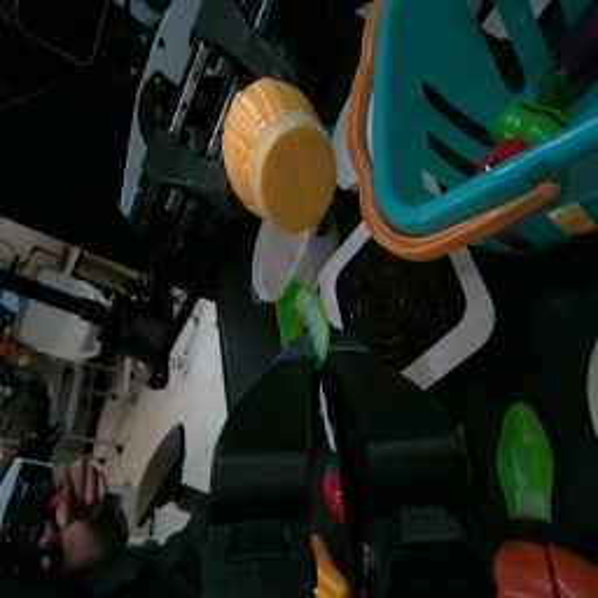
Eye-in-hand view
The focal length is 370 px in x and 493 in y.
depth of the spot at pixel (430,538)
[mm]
about 68 millimeters
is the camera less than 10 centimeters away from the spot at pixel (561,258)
no
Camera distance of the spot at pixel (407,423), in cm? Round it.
about 8 centimeters
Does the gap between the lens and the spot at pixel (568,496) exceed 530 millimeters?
no
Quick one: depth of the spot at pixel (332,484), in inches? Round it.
about 13 inches
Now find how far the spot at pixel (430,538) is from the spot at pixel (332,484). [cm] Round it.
about 27 centimeters
